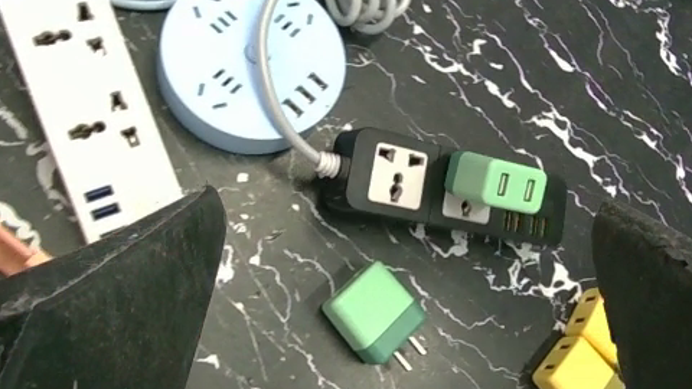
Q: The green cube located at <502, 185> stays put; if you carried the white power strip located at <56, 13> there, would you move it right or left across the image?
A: right
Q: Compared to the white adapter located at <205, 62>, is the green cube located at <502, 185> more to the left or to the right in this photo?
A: right
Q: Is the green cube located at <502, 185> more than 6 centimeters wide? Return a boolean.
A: false
